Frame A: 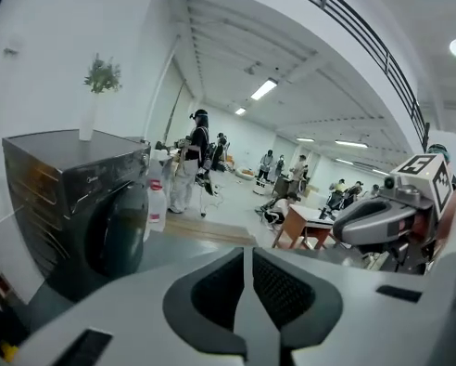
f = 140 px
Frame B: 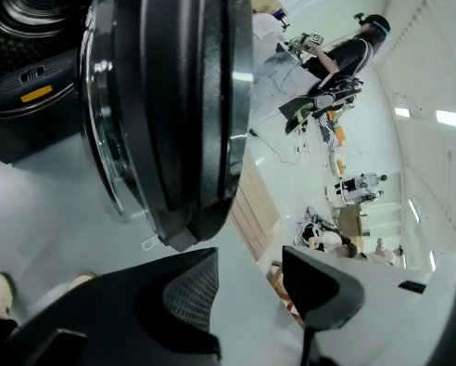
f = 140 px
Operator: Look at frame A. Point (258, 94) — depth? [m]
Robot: Roughly 2.67 metres.
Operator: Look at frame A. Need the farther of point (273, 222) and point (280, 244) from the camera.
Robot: My answer is point (273, 222).
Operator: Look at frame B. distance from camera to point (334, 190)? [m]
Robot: I'd say 2.96 metres.
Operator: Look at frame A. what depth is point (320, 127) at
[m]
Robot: Point (320, 127) sits about 3.48 metres away.
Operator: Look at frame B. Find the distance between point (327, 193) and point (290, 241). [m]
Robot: ~2.12 metres
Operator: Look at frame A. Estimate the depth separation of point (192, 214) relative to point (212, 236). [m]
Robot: My estimate is 0.62 metres.
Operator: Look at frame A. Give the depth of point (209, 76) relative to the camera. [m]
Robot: It's 3.21 metres away.
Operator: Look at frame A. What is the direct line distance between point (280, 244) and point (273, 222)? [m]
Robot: About 0.52 metres.
